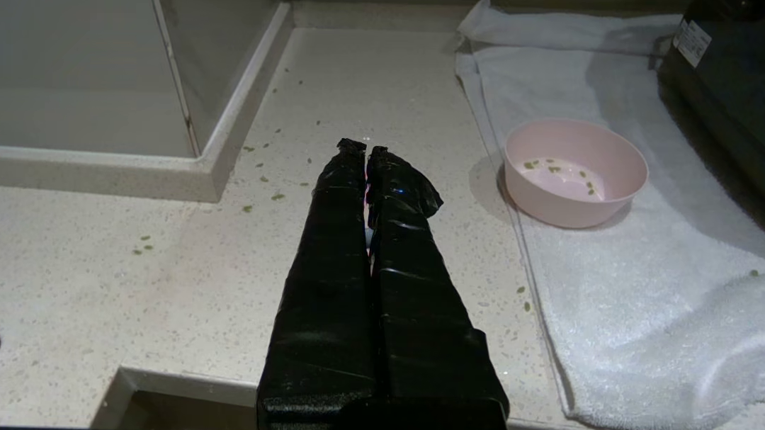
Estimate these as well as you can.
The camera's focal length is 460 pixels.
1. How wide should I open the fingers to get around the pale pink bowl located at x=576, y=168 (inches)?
4.8 inches
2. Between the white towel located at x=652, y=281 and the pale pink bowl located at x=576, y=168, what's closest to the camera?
The white towel
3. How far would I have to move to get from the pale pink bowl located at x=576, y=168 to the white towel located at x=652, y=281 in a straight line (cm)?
13.8 centimetres
